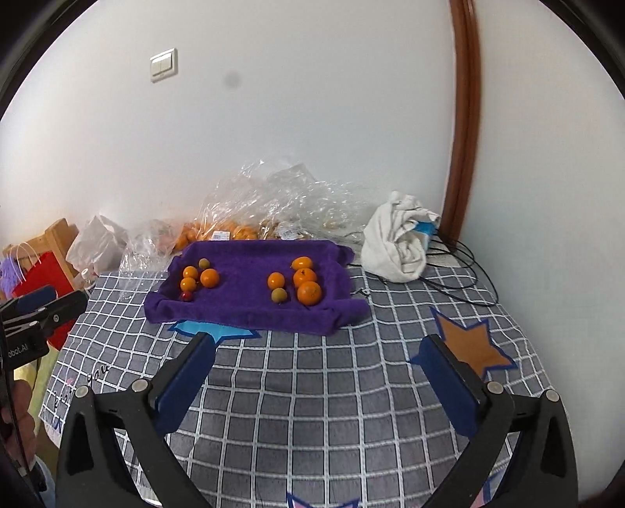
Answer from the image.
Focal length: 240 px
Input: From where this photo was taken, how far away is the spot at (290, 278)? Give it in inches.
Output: 18.6 in
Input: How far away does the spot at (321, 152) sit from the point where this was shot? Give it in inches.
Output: 22.3 in
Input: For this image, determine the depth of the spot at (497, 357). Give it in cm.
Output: 29.1 cm
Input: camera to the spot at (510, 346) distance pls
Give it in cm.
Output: 30.3 cm
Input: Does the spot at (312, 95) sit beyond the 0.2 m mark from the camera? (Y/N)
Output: Y
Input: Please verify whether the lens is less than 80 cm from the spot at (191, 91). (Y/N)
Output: Y
